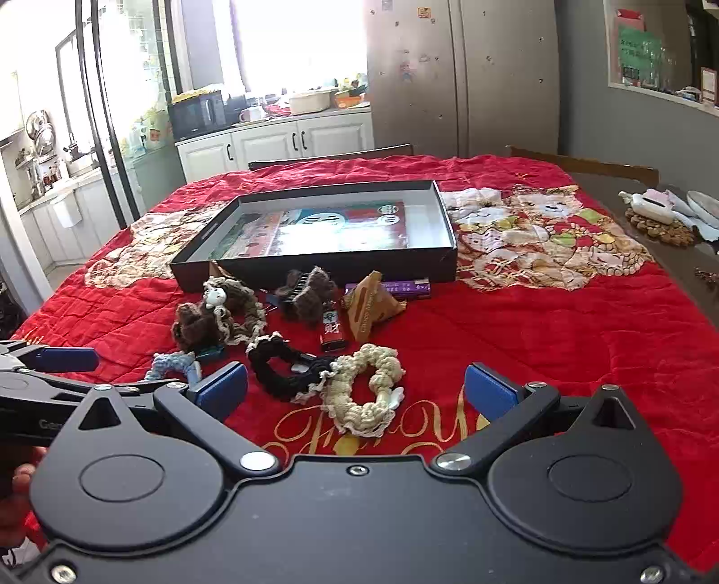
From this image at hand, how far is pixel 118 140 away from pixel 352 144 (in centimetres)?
147.1

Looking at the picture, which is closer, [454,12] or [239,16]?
[454,12]

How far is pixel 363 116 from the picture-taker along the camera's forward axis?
1.74 m

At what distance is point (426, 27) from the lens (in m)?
1.12

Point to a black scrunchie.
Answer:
(288, 373)

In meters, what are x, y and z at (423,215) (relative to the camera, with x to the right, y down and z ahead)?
(0.092, -0.093, 0.451)

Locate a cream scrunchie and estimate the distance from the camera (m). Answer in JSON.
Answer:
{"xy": [364, 391], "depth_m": 0.229}

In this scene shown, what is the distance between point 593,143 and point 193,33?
2677mm

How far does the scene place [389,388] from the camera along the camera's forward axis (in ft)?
0.72

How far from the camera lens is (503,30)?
1.07 meters

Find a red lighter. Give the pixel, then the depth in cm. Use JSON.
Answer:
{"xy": [331, 333], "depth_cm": 27.6}

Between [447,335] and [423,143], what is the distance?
4.534 feet

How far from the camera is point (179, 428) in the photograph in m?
0.07

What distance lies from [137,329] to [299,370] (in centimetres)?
21.6

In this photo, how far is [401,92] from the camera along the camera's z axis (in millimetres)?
1322

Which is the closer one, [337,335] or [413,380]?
[413,380]

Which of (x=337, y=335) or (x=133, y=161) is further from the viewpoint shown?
(x=133, y=161)

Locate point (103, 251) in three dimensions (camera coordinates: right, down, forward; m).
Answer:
(-0.492, -0.060, 0.510)

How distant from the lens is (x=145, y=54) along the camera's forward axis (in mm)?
1600

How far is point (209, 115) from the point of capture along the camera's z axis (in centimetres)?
181.2
